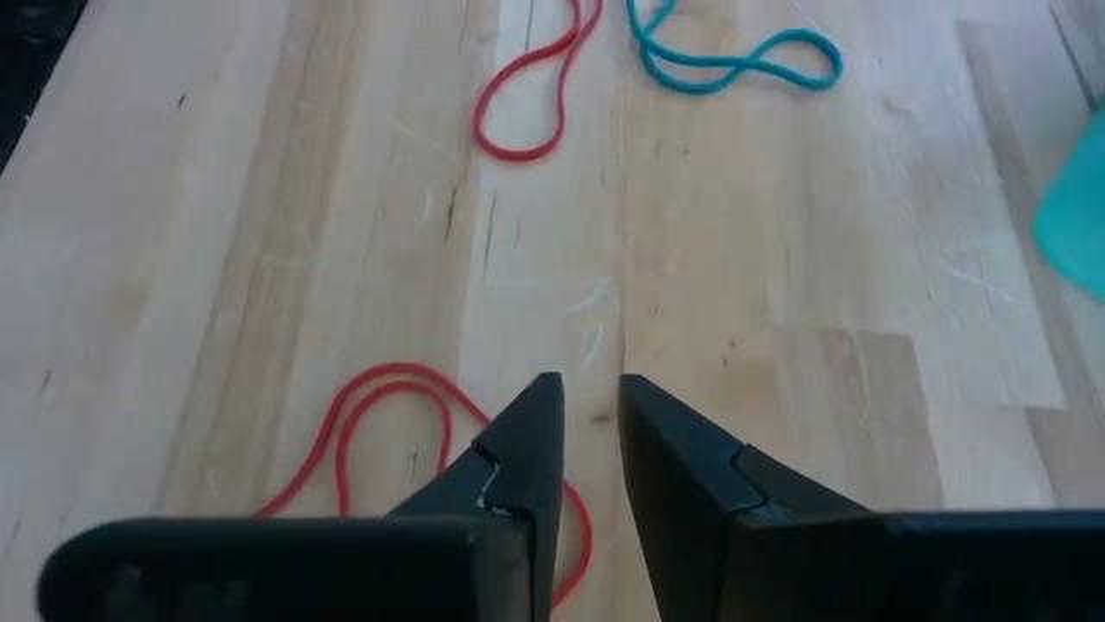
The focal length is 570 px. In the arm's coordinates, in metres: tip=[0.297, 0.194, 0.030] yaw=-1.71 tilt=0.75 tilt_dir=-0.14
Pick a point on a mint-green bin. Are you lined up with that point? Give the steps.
Mint-green bin: pixel (1073, 209)
Where the gripper would land if it went straight down: (588, 439)
Gap right in the picture ≈ 0.160 m
Gap up in the picture ≈ 0.074 m
Picture right, in the arm's axes = (cos(yaw), sin(yaw)) = (cos(-1.71), sin(-1.71)) = (-0.139, -0.990)
Picture up, in the arm's axes = (-sin(yaw), cos(yaw)) = (0.990, -0.139)
Move = gap right × picture right + gap up × picture up = 0.160 × (-0.139, -0.990) + 0.074 × (0.990, -0.139) = (0.051, -0.169) m
Goal = tip + move = (0.297, 0.194) + (0.051, -0.169) = (0.348, 0.025) m
Length of the move = √(0.051² + (-0.169)²) = 0.177 m
Lined up (within 0.02 m)? 0.177 ≥ 0.02, so no
